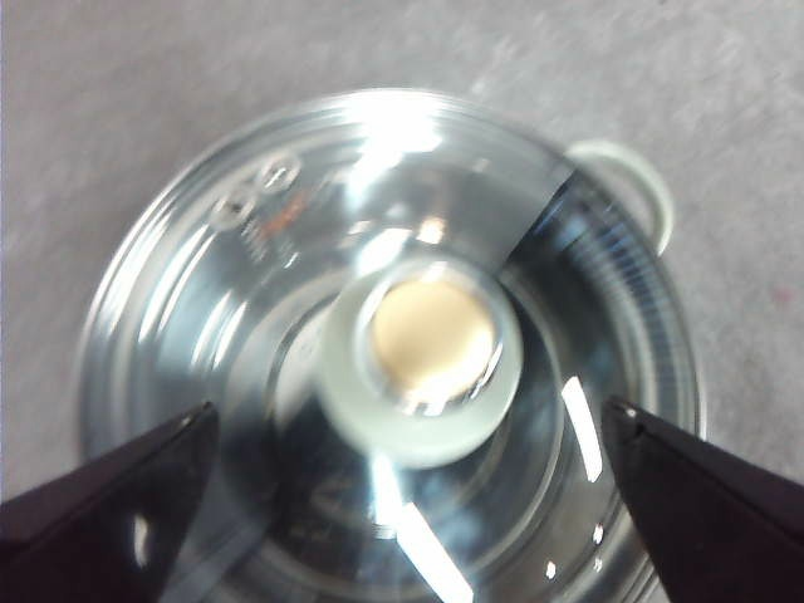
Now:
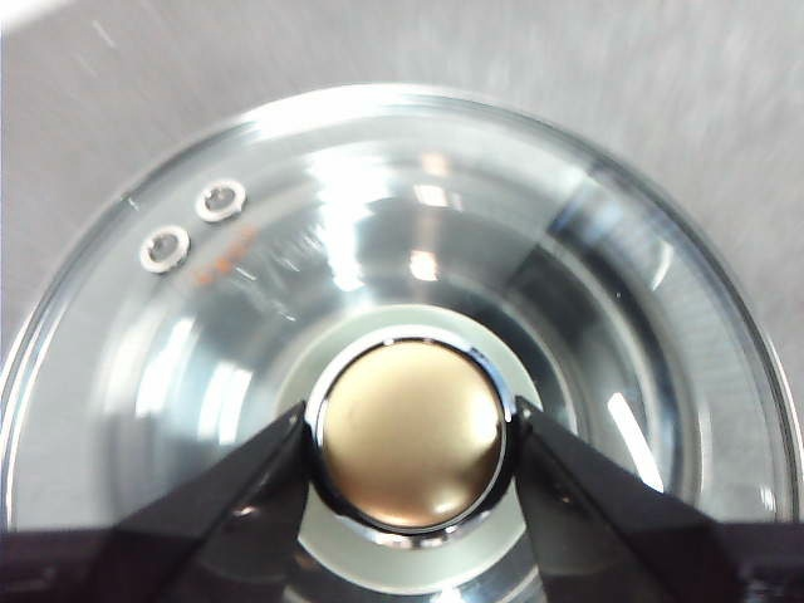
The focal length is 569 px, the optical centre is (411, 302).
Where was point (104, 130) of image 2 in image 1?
[81, 61]
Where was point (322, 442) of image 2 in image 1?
moved
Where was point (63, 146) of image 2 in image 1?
[35, 75]
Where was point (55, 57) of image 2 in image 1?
out of view
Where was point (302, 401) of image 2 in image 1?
moved
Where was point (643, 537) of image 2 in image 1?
on the gripper
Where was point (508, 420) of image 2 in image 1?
moved
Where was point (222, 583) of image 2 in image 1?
on the gripper
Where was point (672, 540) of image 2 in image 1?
on the gripper
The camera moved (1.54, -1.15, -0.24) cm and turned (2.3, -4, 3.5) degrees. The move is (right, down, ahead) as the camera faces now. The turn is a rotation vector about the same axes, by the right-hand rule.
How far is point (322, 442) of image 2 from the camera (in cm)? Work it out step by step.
Same point in image 1: it moved, so can't triangulate
Depth by eye ≈ 11.0 cm
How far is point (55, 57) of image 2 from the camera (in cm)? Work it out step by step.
Same point in image 1: out of view, so can't triangulate
Depth by eye ≈ 45.9 cm
